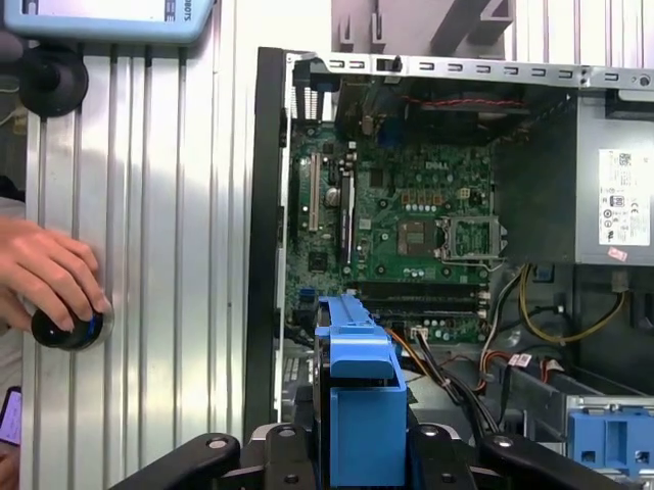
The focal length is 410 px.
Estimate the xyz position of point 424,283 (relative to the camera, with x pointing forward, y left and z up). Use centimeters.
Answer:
(45.6, -11.2, -3.8)

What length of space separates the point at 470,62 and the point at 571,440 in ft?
0.991

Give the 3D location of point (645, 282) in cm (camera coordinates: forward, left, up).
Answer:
(35.8, -28.7, -2.9)

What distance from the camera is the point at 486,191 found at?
0.464 meters

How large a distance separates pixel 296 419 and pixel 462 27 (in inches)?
17.42

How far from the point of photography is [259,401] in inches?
11.64

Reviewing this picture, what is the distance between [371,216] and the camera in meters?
0.460

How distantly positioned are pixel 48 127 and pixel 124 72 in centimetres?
10.8

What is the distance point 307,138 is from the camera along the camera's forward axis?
0.460 meters

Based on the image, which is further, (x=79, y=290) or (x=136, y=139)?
(x=136, y=139)

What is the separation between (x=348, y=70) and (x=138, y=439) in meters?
0.452

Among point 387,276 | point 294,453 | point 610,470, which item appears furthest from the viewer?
point 387,276

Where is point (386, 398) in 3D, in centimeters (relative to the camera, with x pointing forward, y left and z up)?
(11.4, -1.8, -4.2)

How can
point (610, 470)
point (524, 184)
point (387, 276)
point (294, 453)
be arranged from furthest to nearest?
point (387, 276) → point (524, 184) → point (610, 470) → point (294, 453)

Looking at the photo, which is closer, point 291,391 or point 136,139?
point 291,391

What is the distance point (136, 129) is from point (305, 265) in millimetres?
256

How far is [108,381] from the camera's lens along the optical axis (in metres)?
0.467

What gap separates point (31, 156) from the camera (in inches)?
18.39

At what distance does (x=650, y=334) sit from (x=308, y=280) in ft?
1.035

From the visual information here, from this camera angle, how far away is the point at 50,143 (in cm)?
46.8

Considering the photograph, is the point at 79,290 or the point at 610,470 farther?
the point at 79,290

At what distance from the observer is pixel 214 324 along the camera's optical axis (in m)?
0.471

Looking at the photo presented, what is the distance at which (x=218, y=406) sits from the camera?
466 millimetres
